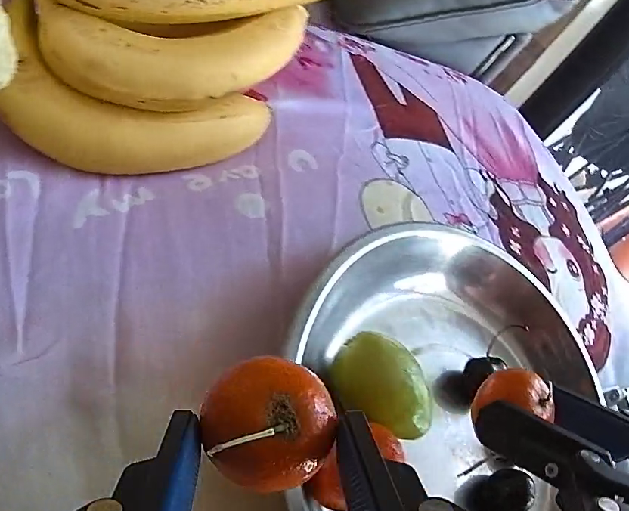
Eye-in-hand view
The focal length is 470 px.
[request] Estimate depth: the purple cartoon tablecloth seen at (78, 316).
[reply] 17.0 cm.
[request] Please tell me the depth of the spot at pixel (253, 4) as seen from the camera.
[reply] 21.4 cm.
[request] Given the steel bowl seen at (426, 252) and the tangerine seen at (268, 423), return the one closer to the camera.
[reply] The tangerine.
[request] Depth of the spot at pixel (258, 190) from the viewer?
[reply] 24.9 cm.
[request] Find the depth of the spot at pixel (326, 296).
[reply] 19.6 cm.
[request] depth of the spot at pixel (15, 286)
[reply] 16.2 cm.
